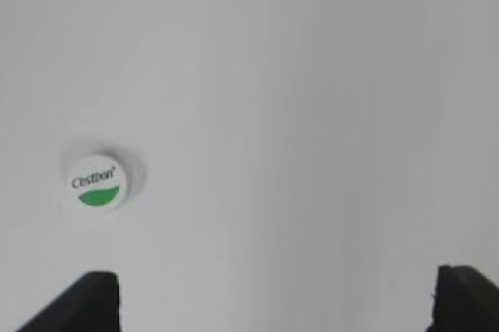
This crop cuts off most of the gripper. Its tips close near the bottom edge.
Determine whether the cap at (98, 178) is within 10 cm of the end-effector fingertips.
nope
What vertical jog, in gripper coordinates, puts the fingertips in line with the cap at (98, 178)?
5.6 cm down
